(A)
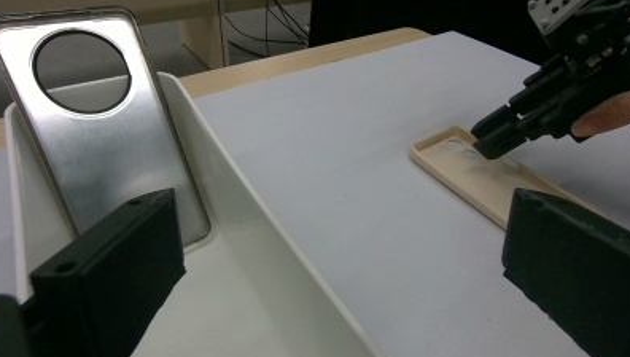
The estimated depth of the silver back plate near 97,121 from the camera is 22 centimetres.
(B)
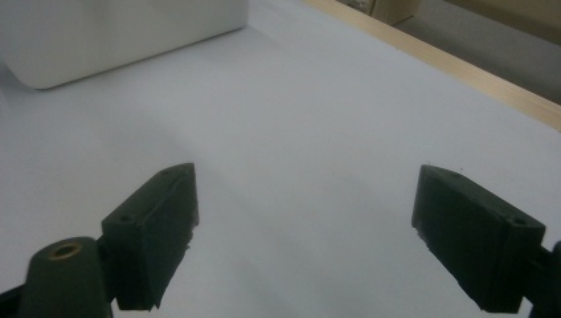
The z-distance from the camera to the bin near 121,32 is 29 centimetres.
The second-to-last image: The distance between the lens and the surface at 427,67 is 51 centimetres.
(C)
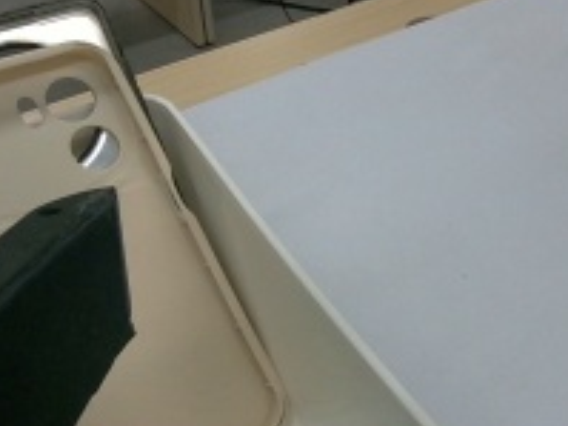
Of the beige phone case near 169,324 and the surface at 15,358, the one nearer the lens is the surface at 15,358.
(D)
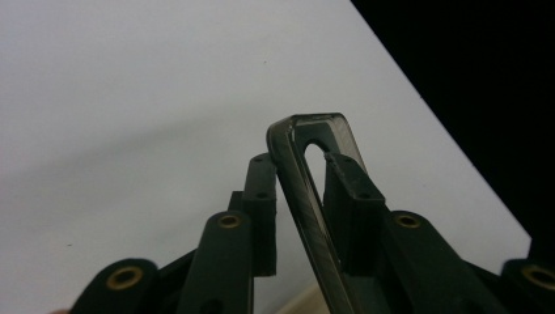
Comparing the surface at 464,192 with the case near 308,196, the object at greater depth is the surface at 464,192.
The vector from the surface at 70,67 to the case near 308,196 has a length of 19 centimetres.
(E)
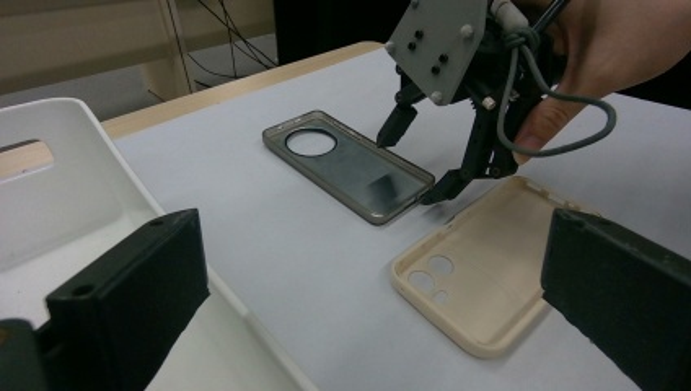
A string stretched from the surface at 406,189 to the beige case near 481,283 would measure 10 centimetres.
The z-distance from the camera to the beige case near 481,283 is 24 centimetres.
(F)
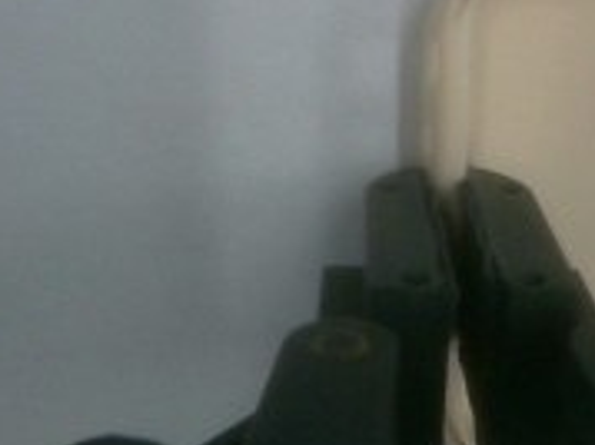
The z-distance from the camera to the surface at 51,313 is 11 centimetres.
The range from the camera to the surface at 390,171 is 11 centimetres.
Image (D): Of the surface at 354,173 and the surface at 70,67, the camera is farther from the surface at 70,67.
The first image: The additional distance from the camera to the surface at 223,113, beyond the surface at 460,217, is 9 centimetres.
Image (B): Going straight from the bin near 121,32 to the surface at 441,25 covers 226 centimetres.
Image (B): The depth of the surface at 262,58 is 34 centimetres.
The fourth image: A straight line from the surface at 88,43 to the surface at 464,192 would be 44 centimetres long.
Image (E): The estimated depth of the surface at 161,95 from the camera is 189 centimetres.
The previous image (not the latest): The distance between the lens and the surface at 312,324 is 21 centimetres.
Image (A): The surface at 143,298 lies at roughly 8 centimetres from the camera.
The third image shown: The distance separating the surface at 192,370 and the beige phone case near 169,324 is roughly 2 centimetres.
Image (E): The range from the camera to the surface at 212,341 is 19 centimetres.
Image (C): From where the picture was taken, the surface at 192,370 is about 24 centimetres away.
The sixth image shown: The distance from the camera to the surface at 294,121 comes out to 11 centimetres.
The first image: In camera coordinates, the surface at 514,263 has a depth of 8 centimetres.
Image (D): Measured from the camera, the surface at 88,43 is 20 centimetres away.
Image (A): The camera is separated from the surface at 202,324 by 21 centimetres.
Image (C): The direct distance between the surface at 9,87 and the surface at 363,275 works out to 17 centimetres.
